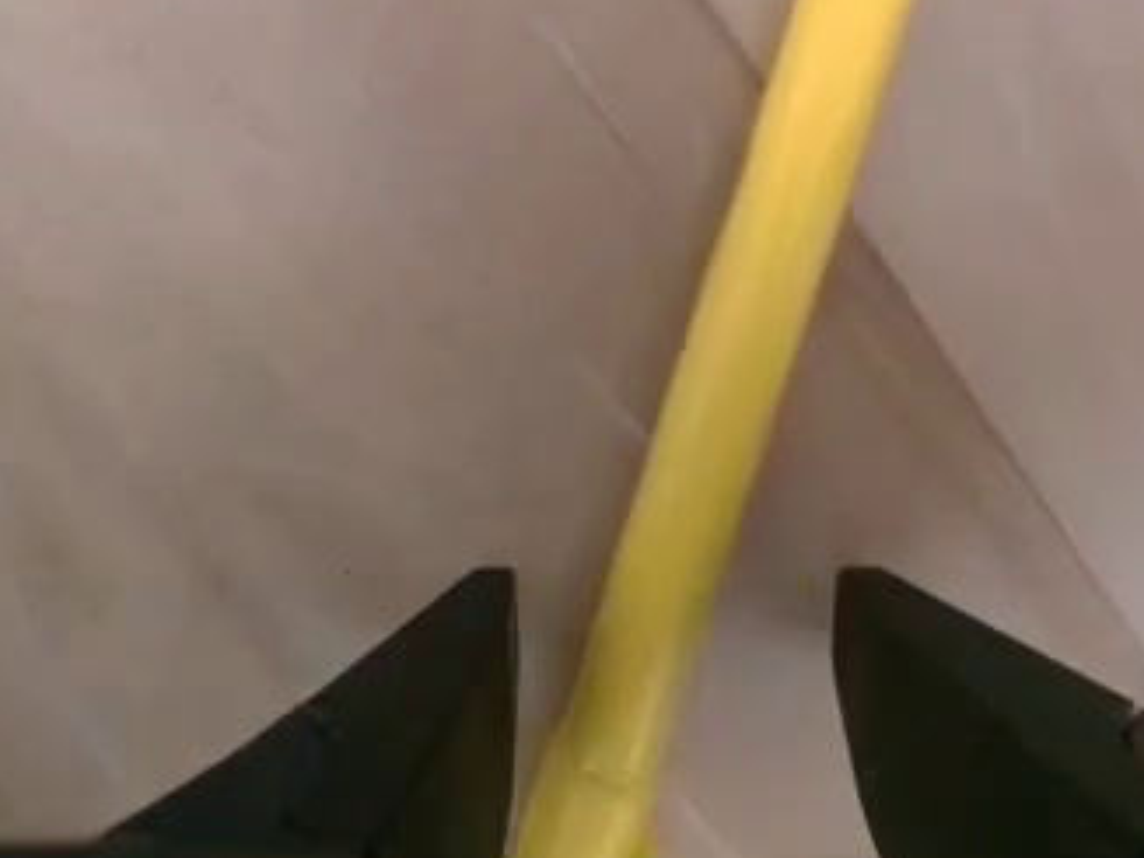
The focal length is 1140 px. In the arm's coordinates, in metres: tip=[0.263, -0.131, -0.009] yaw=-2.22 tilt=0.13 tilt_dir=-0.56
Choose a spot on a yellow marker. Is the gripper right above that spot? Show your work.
Yellow marker: at (722, 365)
Spot straight below the gripper: (687, 629)
Offset right in the image ~ 0.002 m
Offset up in the image ~ 0.027 m
Image right, in the arm's axes = (cos(yaw), sin(yaw)) = (cos(-2.22), sin(-2.22)) = (-0.605, -0.797)
Image up, in the arm's axes = (-sin(yaw), cos(yaw)) = (0.797, -0.605)
Move = offset right * image right + offset up * image up = 0.002 * (-0.605, -0.797) + 0.027 * (0.797, -0.605) = (0.020, -0.018) m
Goal = tip + move = (0.263, -0.131) + (0.020, -0.018) = (0.283, -0.149) m
Distance to move = sqrt(0.020**2 + (-0.018)**2) = 0.027 m
Lined up (within 0.02 m)? 0.027 >= 0.02, so no
